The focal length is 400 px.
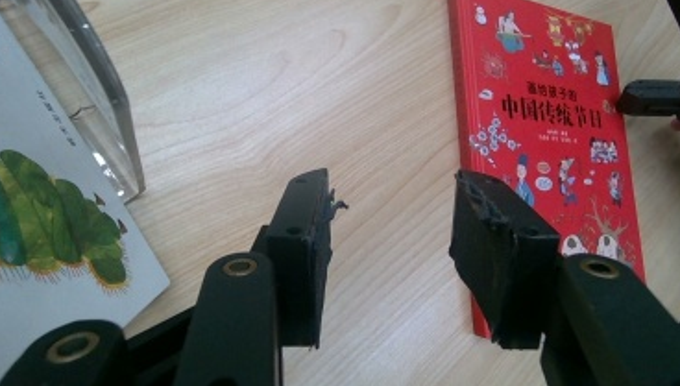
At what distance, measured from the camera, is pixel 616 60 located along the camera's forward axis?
0.344 m

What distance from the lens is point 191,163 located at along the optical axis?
20.4 centimetres

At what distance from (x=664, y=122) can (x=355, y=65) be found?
1.086 ft

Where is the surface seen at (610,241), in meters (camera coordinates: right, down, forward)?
(0.214, 0.038, 0.307)

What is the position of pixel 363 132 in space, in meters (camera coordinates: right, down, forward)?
(0.014, -0.037, 0.245)

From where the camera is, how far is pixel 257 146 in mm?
218

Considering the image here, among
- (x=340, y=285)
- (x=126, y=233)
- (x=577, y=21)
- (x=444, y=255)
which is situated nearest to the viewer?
(x=126, y=233)

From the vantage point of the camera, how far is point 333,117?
239 millimetres

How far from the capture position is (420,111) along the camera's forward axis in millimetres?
264

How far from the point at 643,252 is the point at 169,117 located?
0.386 meters

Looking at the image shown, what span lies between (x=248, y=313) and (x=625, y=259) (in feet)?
1.148

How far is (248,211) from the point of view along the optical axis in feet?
0.694

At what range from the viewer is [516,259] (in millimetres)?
75

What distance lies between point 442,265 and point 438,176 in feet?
0.189

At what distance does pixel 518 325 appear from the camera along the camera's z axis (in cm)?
8.0

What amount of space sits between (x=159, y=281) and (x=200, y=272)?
0.074 ft

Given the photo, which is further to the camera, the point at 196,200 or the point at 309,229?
the point at 196,200

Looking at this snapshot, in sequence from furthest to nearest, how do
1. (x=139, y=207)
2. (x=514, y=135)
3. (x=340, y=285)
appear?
(x=514, y=135)
(x=340, y=285)
(x=139, y=207)

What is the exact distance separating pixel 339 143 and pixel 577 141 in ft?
0.653

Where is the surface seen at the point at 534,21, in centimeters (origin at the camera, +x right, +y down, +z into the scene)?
(15.2, -13.4, 30.7)

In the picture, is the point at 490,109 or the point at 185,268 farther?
the point at 490,109

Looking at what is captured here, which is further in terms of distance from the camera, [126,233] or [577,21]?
[577,21]

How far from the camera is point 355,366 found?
222 millimetres
